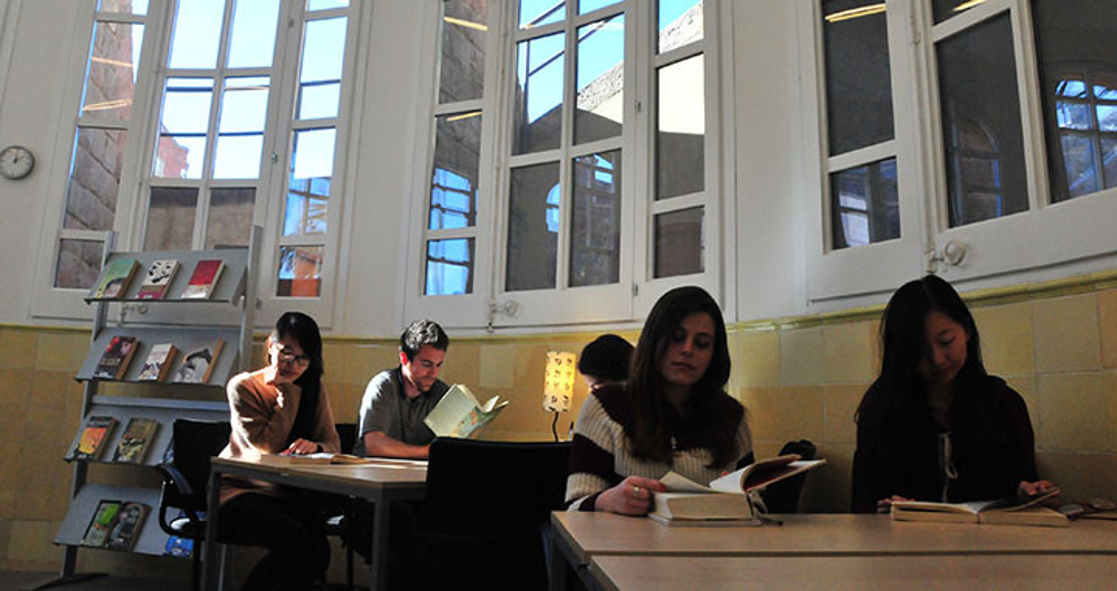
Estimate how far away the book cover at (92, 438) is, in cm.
383.8
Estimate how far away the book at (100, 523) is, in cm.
376.2
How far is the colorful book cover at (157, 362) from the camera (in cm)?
389.1
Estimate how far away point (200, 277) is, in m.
3.910
